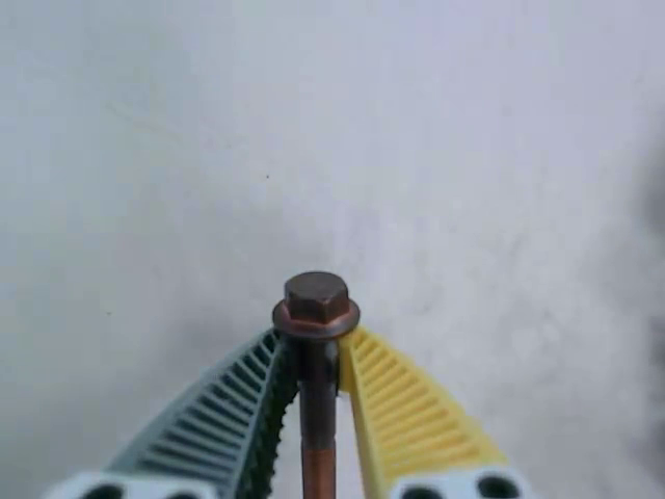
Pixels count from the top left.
Which is the far one, the point at (x=10, y=321) or the point at (x=249, y=389)?
the point at (x=10, y=321)
Which is the far one, the point at (x=263, y=357) or the point at (x=411, y=88)?
the point at (x=411, y=88)
Distance, the point at (x=10, y=321) to the point at (x=249, y=389)? Round it.
5 in
Depth reading at the point at (x=435, y=198)? Round it.
7 in
